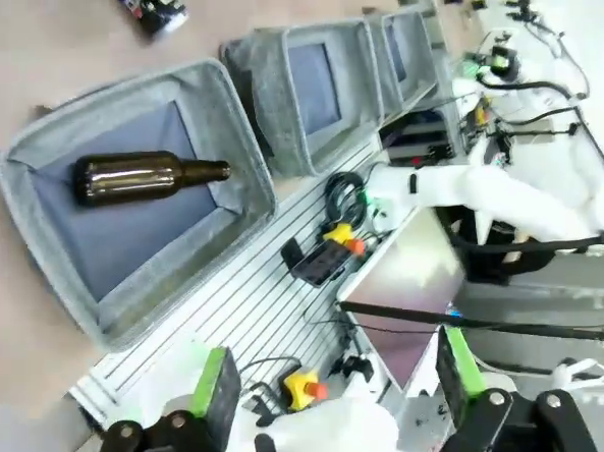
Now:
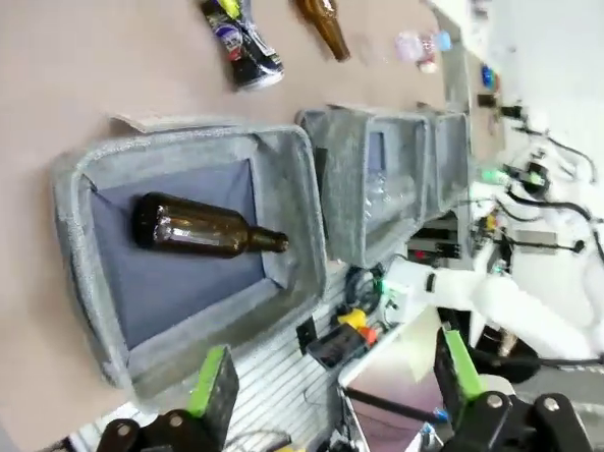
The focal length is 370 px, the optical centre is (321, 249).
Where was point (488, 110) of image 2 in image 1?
[456, 6]
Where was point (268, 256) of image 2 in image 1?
[213, 185]
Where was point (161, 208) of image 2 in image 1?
[90, 167]
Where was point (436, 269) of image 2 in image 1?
[418, 169]
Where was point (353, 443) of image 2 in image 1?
[364, 356]
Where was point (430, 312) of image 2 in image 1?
[424, 214]
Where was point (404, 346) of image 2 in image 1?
[402, 252]
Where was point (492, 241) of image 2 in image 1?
[485, 135]
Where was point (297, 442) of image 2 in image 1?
[308, 364]
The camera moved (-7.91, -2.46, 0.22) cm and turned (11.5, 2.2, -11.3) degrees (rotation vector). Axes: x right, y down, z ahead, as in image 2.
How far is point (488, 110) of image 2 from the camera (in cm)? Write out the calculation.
Match in image 1: (456, 6)
Lens distortion: too large to triangulate
Depth ≈ 208.5 cm
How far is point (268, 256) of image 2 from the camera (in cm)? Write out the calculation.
Match in image 1: (213, 185)
Lens distortion: small
With the camera's turn undone = (213, 185) rotated by (-11.5, -2.2, 11.3) degrees = (207, 238)
Disparity in x = 207 − 268 = -61 px
Pixels from centre = 207 − 321 = -114 px
Depth = (focal length × move right − pixels from centre × move ahead) ÷ disparity = (370 × (-7.91) − (-114) × 0.22) ÷ (-61) = (-2926.7 − (-25.08)) ÷ (-61) = -2901.62 ÷ (-61) = 47.6 cm
